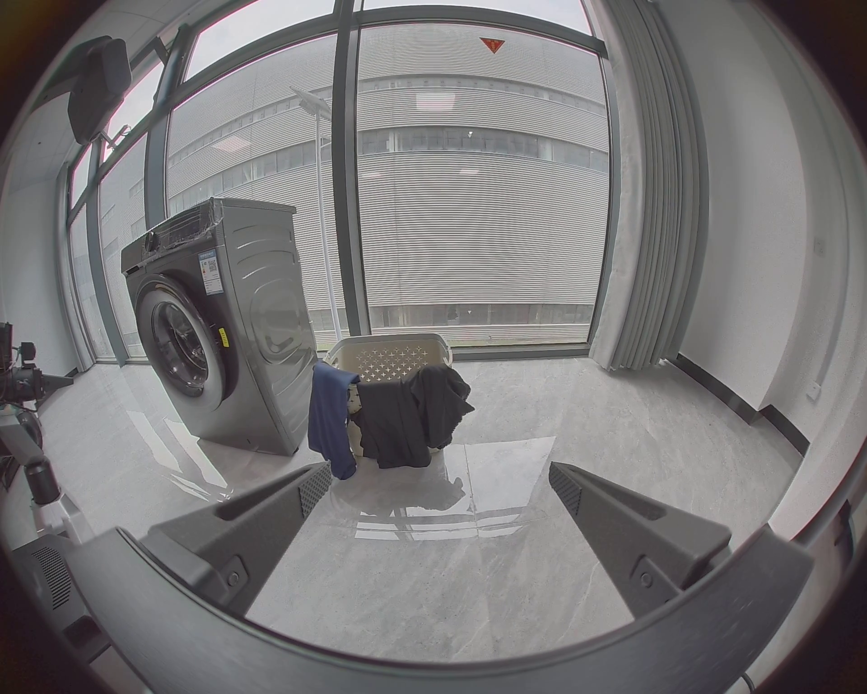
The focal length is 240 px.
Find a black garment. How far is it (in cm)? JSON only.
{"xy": [407, 415], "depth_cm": 61.4}
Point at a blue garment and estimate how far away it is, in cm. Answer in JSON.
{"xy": [326, 430], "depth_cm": 57.6}
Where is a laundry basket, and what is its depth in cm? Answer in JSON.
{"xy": [377, 358], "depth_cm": 84.2}
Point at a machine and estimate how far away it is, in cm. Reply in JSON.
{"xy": [218, 309], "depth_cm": 46.8}
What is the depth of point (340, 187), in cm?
88.2
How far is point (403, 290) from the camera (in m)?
1.263
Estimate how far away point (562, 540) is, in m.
0.457
